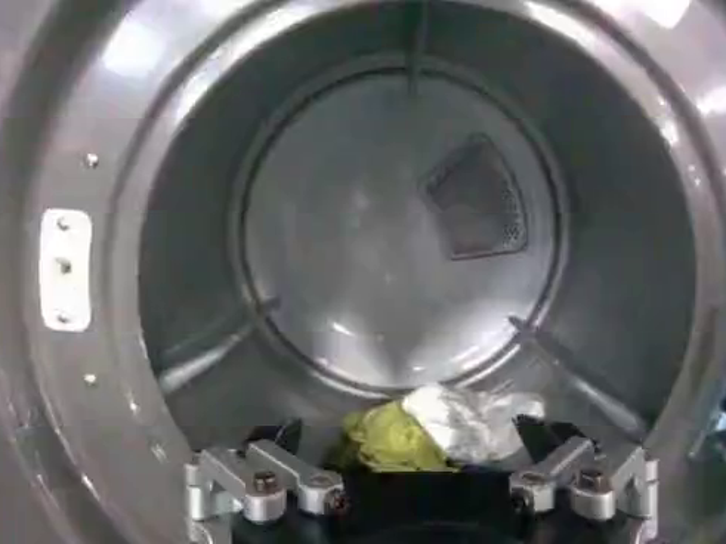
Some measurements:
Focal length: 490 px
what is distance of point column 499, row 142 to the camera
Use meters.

0.839

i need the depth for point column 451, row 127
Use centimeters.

84.7

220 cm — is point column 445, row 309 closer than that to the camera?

Yes

